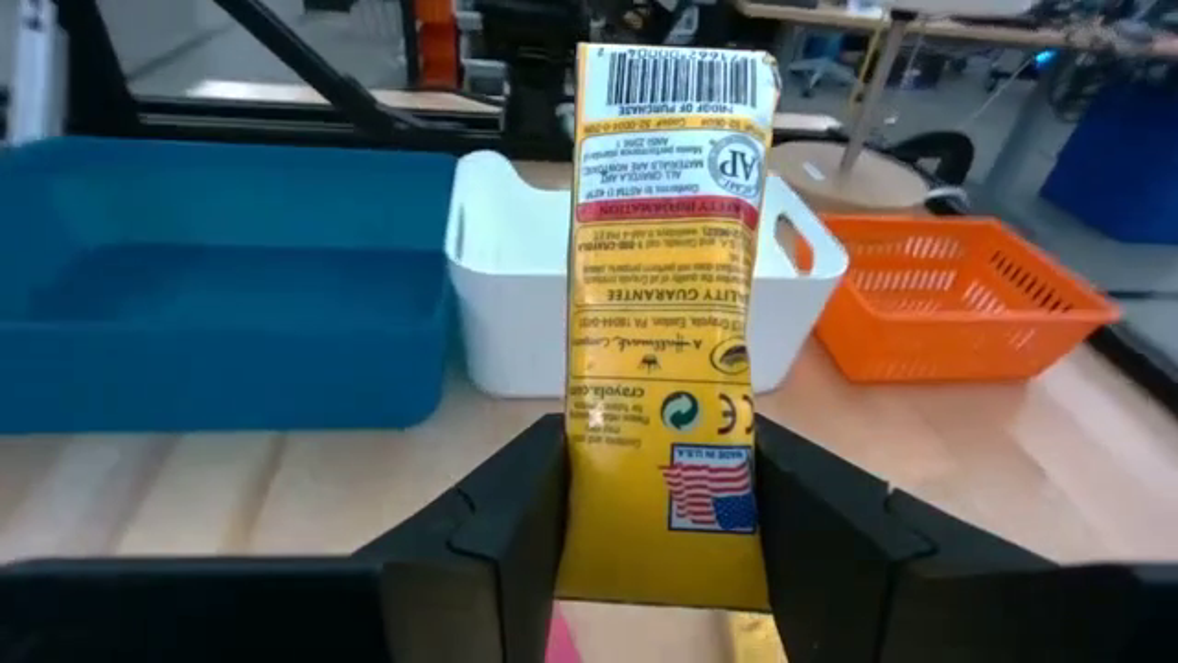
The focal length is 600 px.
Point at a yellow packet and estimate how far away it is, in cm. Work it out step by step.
Pixel: (667, 277)
Edges: (662, 604), (680, 48)
Span in pixels = sqrt((680 - 662)**2 + (604 - 48)**2) = 556 px
Real span ~ 8.7 cm
Distance from the camera = focal length * real span / span in pixels = 600 * 8.7 / 556 = 9.4 cm
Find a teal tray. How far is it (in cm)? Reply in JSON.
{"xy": [203, 277], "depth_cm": 36.3}
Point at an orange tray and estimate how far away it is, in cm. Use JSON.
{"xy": [958, 286], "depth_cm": 41.7}
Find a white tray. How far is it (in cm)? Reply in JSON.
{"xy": [516, 293], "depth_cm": 26.2}
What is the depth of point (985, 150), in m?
3.009
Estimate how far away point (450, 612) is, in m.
0.046
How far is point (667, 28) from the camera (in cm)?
35.7
